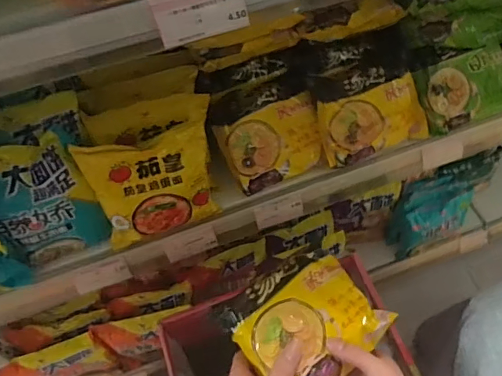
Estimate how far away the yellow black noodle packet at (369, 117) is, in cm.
63.0
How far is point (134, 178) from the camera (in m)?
0.54
